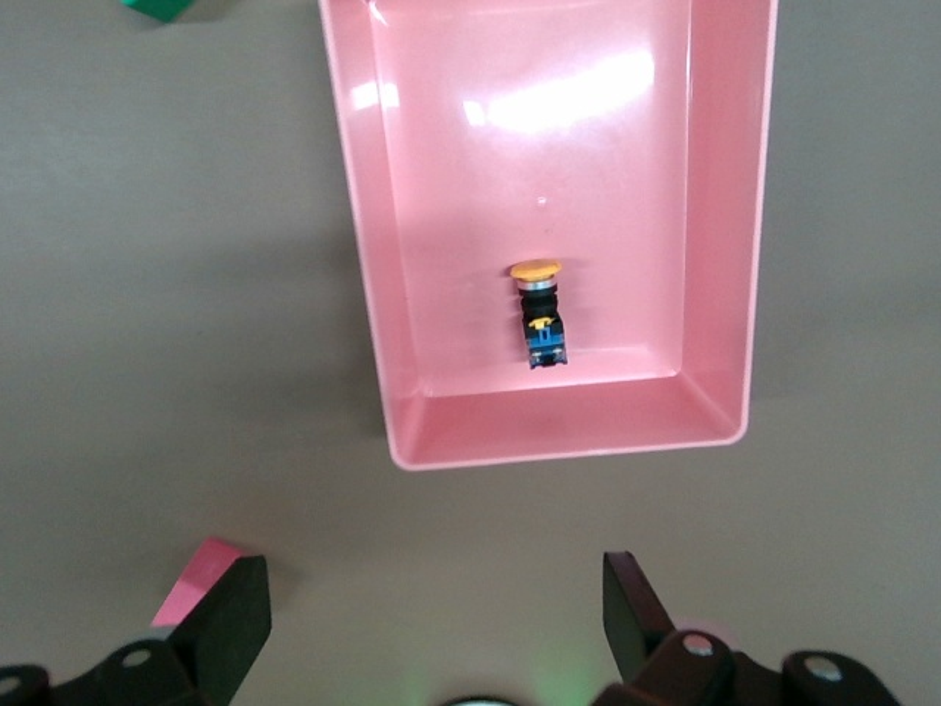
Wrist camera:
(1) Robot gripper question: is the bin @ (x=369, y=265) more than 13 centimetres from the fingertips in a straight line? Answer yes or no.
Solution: Yes
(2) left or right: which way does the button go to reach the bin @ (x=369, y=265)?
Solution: Left
